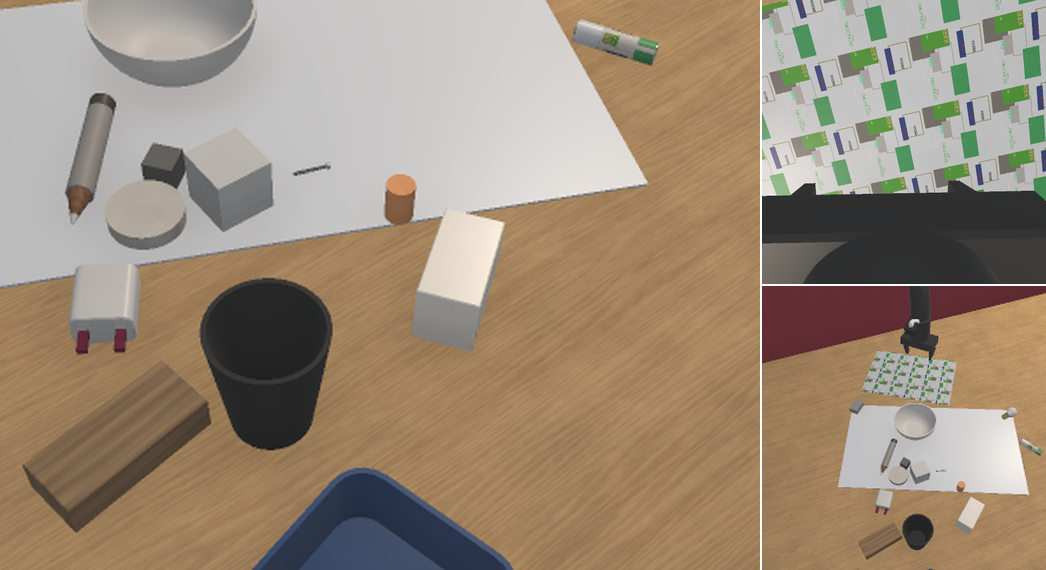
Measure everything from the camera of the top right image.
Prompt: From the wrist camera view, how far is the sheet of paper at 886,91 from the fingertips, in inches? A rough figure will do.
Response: 4

